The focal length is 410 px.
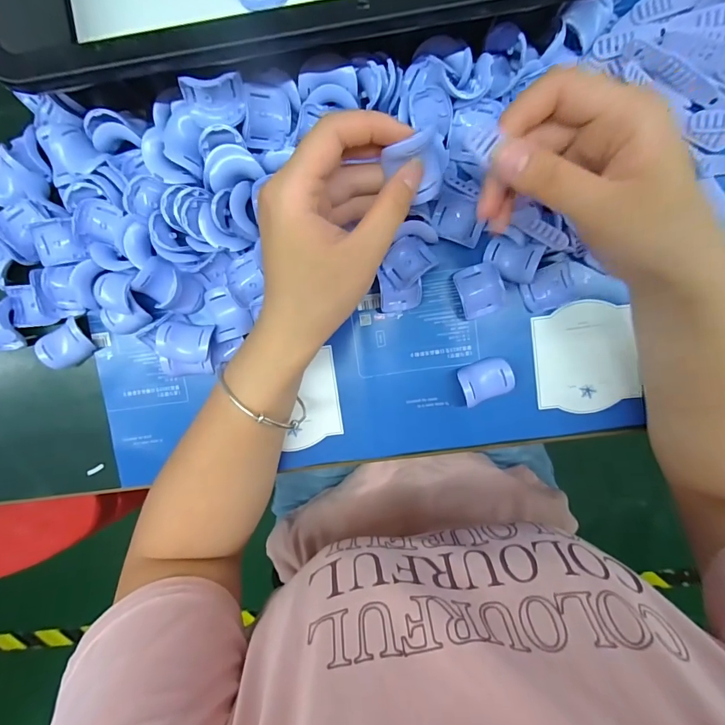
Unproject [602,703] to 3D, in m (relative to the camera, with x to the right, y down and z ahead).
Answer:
(0.100, 0.142, 0.171)

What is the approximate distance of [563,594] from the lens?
0.213 m

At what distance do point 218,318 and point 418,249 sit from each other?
155 mm

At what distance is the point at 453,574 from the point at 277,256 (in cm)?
20.1

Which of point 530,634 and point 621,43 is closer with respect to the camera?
point 530,634

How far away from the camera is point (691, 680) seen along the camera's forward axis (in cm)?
17.9

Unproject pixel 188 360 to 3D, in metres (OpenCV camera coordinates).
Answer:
(-0.125, -0.001, 0.286)

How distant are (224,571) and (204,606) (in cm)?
4.7

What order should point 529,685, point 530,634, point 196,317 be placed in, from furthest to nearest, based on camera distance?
point 196,317 > point 530,634 > point 529,685

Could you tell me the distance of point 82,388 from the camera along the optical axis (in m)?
0.311

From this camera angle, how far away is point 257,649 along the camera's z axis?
0.709 feet

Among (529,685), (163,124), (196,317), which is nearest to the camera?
(529,685)

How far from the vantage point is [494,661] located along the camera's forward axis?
18.5 centimetres

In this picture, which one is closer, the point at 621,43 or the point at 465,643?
the point at 465,643

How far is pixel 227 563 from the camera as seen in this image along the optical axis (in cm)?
28.8

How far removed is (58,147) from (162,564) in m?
0.284

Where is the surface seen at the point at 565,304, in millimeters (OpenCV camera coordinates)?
(148, -42, 302)

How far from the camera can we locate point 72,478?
317 millimetres

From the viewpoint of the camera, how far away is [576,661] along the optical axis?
0.615ft

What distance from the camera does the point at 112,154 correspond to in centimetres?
27.6

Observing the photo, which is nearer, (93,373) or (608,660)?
(608,660)

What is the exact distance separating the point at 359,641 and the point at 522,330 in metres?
0.230
